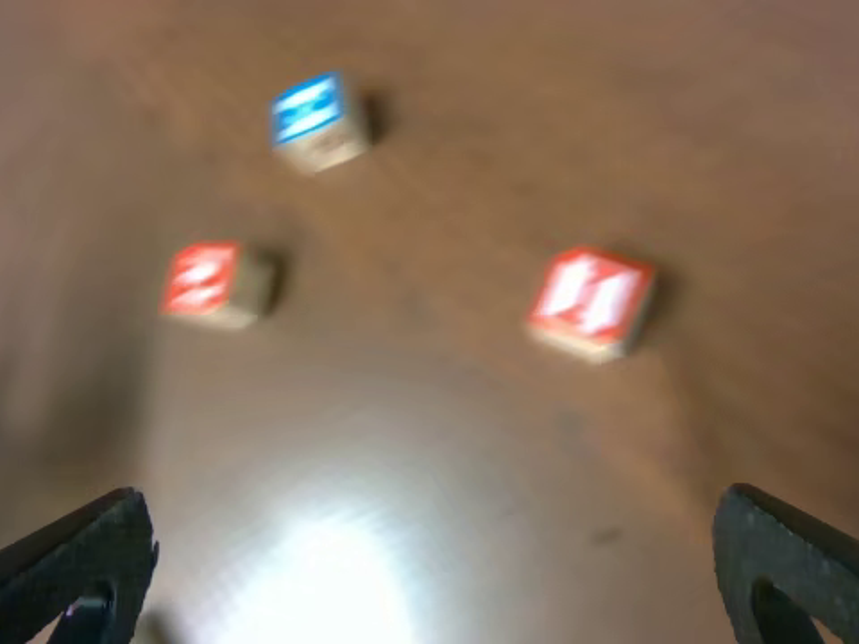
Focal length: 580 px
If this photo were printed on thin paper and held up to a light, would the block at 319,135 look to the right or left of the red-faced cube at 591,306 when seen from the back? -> right
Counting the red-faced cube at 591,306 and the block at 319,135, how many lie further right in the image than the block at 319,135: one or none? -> one
